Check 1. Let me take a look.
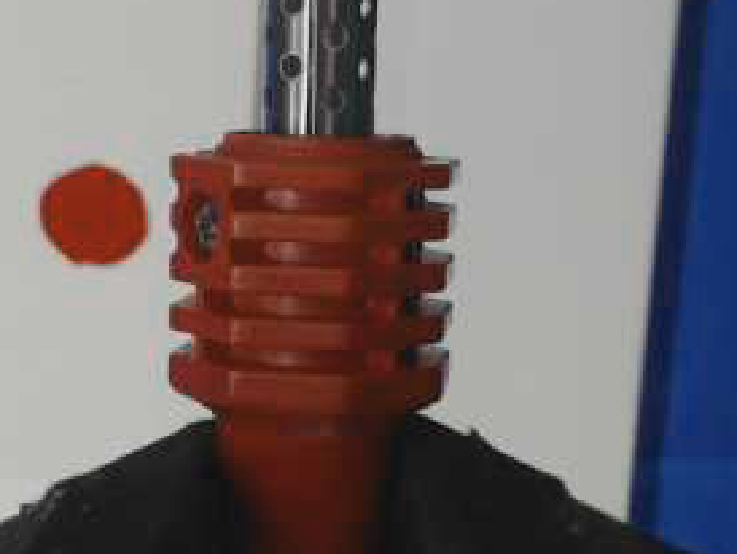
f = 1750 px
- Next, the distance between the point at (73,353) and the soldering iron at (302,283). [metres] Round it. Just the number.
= 0.20
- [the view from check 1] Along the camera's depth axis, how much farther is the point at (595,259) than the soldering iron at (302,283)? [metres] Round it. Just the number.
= 0.21
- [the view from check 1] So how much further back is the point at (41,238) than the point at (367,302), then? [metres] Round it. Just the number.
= 0.19
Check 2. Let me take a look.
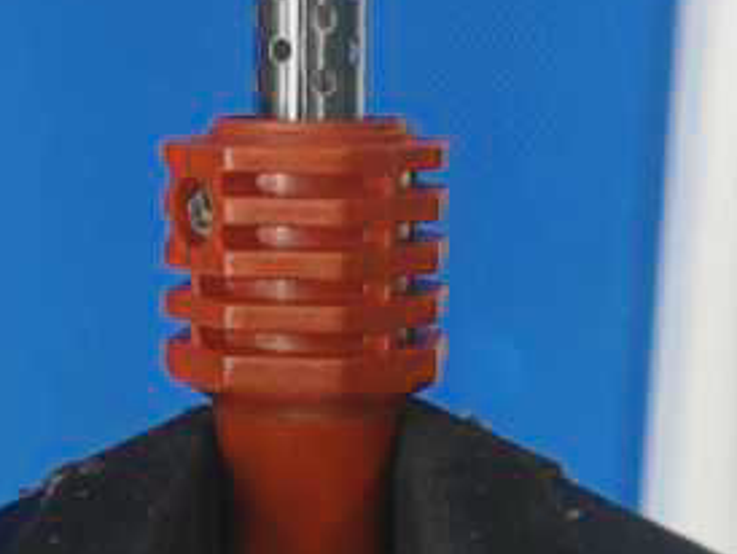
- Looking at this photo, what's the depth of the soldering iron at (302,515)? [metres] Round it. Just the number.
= 0.15
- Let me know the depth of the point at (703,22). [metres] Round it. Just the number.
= 0.29
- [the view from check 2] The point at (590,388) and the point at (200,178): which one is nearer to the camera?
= point at (200,178)
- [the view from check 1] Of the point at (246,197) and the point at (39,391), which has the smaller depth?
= point at (246,197)
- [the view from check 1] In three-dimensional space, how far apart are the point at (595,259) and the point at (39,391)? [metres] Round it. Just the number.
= 0.11
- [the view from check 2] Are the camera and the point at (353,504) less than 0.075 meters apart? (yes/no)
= No
